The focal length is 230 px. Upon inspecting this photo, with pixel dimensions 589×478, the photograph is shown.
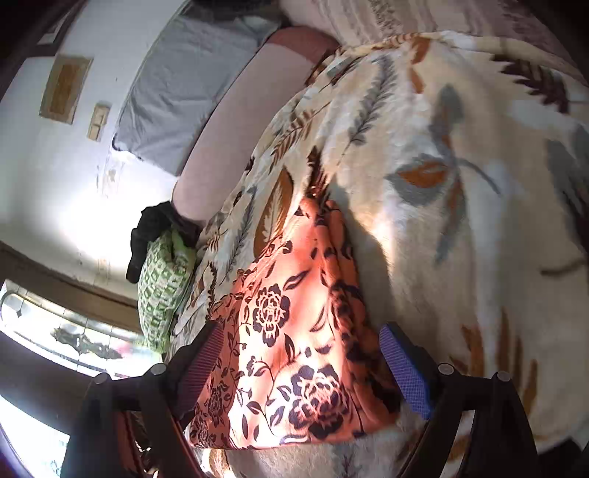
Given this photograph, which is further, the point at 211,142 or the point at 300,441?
the point at 211,142

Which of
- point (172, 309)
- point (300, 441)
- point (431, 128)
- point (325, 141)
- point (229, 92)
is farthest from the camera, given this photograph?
point (172, 309)

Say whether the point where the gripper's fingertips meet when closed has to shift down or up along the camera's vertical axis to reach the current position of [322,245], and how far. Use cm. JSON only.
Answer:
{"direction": "up", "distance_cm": 4.9}

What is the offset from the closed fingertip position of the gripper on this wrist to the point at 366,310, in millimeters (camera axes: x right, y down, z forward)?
(57, 7, 54)

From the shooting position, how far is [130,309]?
1153 mm

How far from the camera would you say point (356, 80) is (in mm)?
302

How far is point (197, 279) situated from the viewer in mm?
697

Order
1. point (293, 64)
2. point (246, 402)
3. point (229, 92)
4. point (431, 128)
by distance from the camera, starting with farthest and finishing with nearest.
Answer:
point (229, 92), point (293, 64), point (246, 402), point (431, 128)

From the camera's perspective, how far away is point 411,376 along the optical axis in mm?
72

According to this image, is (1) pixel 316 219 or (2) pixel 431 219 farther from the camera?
(1) pixel 316 219

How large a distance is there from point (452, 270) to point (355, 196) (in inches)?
5.48

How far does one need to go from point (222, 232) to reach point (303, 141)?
0.35 meters

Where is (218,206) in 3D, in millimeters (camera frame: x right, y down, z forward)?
(-249, -163, 658)

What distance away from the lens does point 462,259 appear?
0.13 meters

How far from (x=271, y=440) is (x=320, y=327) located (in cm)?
13.6

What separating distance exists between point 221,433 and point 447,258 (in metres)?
0.36

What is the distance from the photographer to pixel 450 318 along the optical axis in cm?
12.2

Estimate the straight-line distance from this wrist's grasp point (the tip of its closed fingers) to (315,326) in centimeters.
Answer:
6.8

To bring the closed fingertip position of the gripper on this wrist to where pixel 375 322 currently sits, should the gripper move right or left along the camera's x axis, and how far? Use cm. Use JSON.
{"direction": "right", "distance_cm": 6.1}

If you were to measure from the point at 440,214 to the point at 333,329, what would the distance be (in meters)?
0.12

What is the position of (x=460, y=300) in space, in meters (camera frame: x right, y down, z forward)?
(0.107, 0.027, 0.120)

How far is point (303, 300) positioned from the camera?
0.719 feet

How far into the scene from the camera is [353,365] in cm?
13.8

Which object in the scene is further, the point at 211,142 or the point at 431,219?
the point at 211,142

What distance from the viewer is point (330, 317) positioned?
0.587ft

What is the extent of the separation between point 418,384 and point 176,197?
826mm

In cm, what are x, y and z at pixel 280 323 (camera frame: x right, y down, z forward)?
(-1.9, 7.0, 24.2)
